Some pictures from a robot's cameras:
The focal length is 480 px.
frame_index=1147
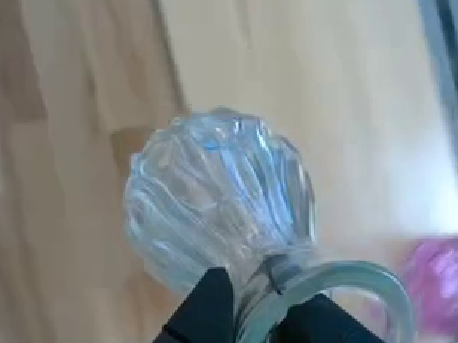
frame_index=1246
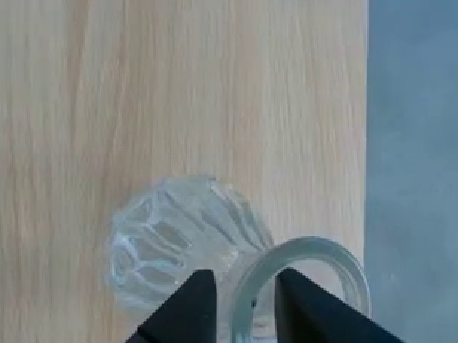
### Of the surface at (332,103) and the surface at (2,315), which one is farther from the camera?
the surface at (332,103)

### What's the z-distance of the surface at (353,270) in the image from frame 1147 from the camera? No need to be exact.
roughly 97mm

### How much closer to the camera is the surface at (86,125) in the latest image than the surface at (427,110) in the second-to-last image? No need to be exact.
157mm

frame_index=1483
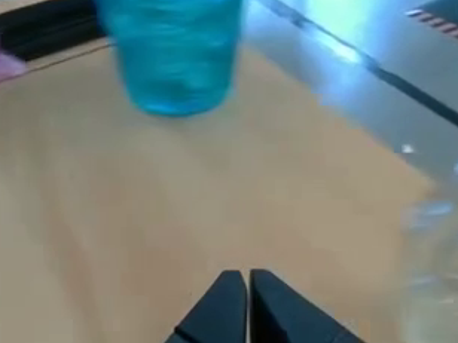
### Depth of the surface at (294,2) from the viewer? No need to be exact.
roughly 2543mm

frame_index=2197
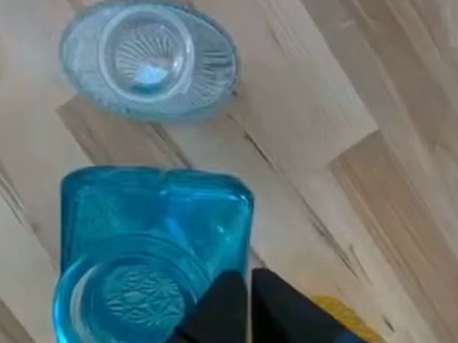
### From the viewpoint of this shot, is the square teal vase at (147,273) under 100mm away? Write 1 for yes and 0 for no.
0

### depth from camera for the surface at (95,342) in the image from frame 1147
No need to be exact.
roughly 364mm

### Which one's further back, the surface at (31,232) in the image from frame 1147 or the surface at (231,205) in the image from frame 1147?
the surface at (31,232) in the image from frame 1147

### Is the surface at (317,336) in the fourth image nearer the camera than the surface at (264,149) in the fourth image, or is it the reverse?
the surface at (317,336) in the fourth image

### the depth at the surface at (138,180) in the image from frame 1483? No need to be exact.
roughly 201mm

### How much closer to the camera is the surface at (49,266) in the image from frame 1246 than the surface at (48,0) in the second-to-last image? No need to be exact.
426mm

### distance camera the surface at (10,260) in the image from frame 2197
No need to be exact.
roughly 256mm

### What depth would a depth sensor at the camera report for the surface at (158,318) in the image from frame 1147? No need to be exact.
roughly 390mm

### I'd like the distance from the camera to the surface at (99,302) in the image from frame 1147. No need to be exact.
roughly 370mm

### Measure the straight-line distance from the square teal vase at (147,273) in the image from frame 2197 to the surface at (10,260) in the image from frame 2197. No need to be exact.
roughly 140mm

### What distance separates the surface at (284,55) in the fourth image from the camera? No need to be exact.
roughly 249mm

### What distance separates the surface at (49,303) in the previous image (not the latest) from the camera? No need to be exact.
roughly 157mm

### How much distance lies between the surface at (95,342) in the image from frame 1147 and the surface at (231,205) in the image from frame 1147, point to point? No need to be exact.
roughly 291mm

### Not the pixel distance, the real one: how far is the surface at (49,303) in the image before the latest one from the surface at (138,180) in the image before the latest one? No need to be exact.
roughly 64mm

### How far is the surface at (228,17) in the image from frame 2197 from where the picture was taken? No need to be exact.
roughly 246mm

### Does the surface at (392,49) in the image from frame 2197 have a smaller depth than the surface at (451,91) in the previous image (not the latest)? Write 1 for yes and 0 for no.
1

